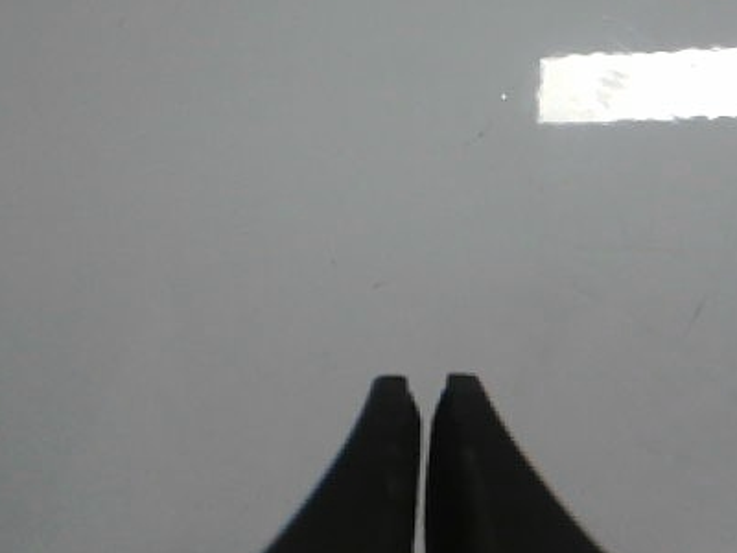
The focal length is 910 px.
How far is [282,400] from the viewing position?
0.307m

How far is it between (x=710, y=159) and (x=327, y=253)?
14.4 centimetres

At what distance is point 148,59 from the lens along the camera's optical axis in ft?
1.158

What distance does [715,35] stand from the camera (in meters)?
0.340

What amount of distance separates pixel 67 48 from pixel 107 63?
18 millimetres

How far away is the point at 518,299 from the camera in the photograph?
1.024 ft

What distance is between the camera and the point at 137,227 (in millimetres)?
330

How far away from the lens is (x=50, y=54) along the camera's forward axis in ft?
1.170

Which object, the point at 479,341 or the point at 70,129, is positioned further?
the point at 70,129

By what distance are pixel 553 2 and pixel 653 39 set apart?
0.042m

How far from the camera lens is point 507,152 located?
1.084 feet

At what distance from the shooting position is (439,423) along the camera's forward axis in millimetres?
102

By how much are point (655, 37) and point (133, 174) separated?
0.205m

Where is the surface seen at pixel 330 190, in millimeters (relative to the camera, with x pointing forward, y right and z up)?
(330, -14, 31)

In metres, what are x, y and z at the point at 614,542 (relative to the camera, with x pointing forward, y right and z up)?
(0.287, 0.076, -0.081)

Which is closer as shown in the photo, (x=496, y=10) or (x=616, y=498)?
(x=616, y=498)

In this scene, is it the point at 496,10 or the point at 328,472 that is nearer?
the point at 328,472

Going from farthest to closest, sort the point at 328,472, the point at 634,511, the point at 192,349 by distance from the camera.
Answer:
the point at 192,349 → the point at 634,511 → the point at 328,472

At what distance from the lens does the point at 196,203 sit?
0.332 meters

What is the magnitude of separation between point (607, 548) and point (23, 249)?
0.220 m

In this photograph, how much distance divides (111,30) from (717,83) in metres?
0.236

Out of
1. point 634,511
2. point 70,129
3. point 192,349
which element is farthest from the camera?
point 70,129

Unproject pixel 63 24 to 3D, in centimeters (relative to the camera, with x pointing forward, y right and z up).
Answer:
(36.1, -12.0, 10.0)
